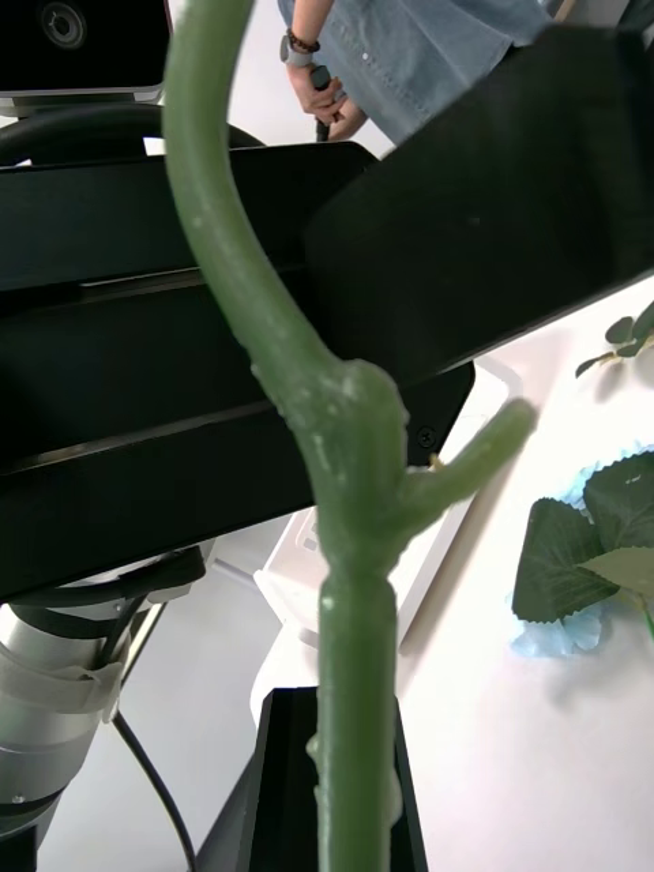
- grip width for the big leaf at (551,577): 6 cm.
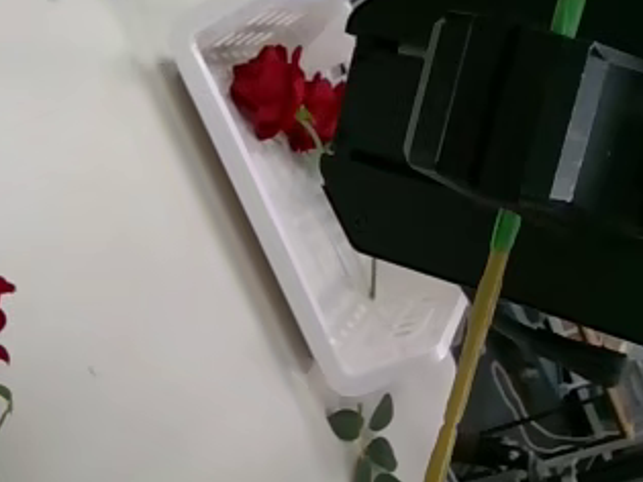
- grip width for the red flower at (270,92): 7 cm.
